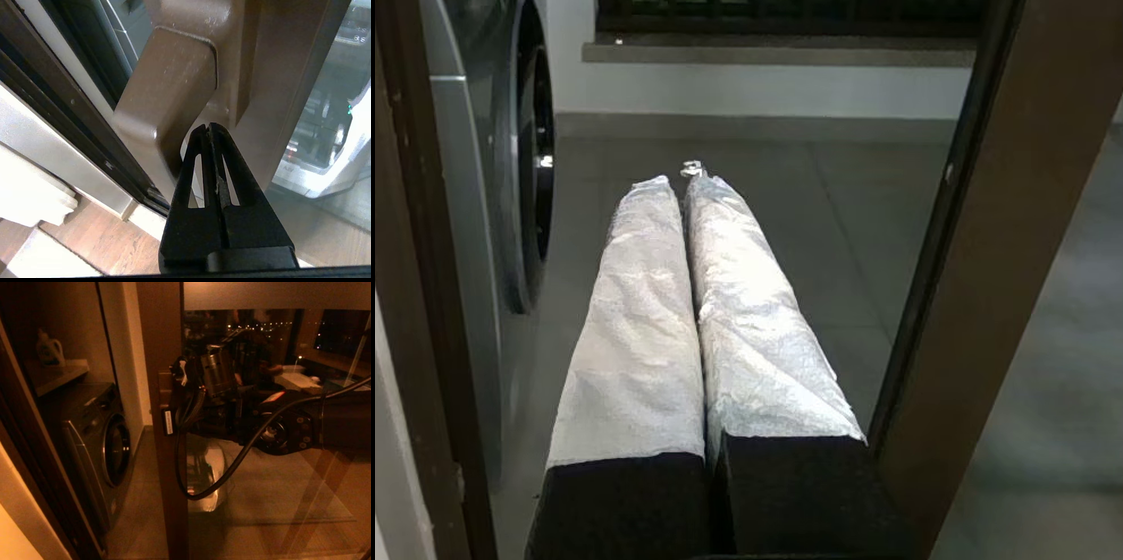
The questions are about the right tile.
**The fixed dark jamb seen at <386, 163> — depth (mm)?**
414 millimeters.

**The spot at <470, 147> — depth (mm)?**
730 millimeters.

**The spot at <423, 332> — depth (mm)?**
495 millimeters.

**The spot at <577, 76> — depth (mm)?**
1838 millimeters.

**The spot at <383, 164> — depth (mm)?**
413 millimeters.

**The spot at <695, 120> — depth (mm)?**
1958 millimeters.

